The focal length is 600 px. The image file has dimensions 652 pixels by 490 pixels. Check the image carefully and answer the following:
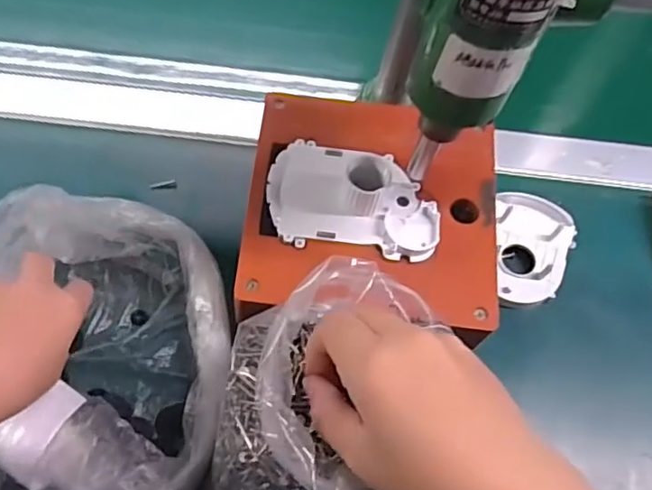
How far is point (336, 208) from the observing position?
1.191 ft

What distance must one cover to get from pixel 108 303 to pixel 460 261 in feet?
0.754

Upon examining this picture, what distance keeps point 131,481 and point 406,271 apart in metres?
0.196

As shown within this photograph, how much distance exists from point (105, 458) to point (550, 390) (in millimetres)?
287

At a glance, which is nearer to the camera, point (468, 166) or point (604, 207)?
point (468, 166)

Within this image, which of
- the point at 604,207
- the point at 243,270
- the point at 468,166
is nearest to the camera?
the point at 243,270

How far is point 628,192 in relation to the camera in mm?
478

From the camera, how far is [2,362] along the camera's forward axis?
10.86 inches

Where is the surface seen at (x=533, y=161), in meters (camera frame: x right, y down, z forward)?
(0.158, -0.061, 0.494)

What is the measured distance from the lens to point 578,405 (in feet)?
1.316

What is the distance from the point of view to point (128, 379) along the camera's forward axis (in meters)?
0.374

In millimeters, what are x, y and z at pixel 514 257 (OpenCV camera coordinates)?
(131, 12, 441)

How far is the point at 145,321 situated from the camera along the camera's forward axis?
1.288 ft

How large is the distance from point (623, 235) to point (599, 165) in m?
0.063

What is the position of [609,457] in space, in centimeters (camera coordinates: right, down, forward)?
(17.9, 13.8, 38.8)

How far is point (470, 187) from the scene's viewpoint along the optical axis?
0.384 metres

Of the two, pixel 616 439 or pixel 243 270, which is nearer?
pixel 243 270

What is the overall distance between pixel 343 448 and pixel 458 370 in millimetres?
57

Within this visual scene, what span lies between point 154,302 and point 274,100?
0.156 meters

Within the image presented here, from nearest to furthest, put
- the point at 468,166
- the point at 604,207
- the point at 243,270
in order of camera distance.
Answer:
the point at 243,270 → the point at 468,166 → the point at 604,207

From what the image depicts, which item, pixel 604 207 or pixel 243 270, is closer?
pixel 243 270

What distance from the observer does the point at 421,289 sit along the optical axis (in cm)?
35.1

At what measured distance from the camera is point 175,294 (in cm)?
40.2
